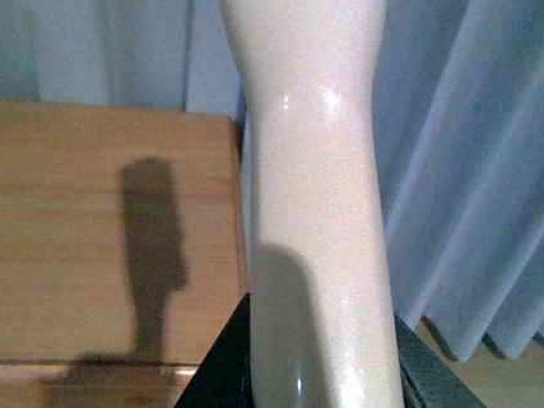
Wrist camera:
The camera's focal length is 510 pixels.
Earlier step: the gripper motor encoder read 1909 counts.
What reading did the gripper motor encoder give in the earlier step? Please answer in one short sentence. The gripper motor encoder read 1909 counts.
So how far is the point at 233,333 from the smooth cream handle at pixel 312,142? Report lengths in meters. About 0.034 m
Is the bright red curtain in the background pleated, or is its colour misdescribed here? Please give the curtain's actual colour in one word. Blue
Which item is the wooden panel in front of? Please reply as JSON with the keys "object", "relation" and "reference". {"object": "wooden panel", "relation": "in front of", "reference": "curtain"}
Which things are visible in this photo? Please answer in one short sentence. The photo shows a smooth cream object, a wooden panel, a pleated curtain, a light brown floor and dark gripper parts.
